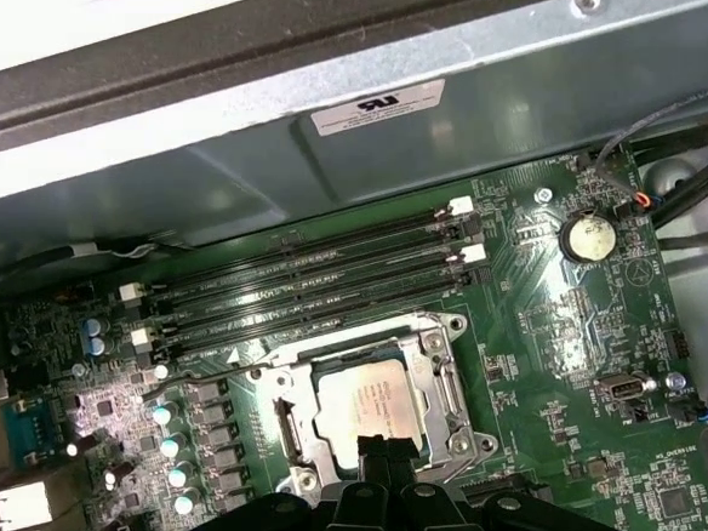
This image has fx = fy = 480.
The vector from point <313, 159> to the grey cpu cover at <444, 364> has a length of 11.5 cm.
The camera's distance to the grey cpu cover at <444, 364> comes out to 21.0 cm.
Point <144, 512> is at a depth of 22.2 cm.
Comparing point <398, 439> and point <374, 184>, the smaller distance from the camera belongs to point <398, 439>.
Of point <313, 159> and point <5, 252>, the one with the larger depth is point <5, 252>.
